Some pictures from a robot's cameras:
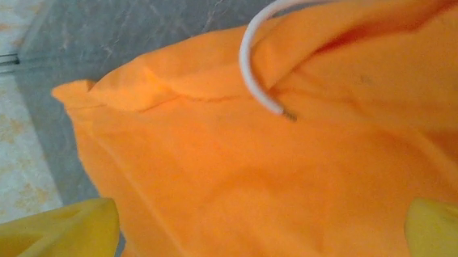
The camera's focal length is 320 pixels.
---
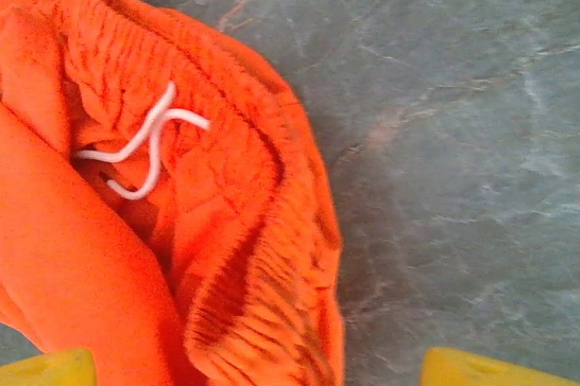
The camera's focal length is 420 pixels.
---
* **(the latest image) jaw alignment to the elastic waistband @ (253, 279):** left 2 mm / up 2 mm
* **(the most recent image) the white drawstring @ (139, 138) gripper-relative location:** left 62 mm / up 12 mm / forward 144 mm
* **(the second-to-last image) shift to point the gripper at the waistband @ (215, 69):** left 25 mm / up 11 mm
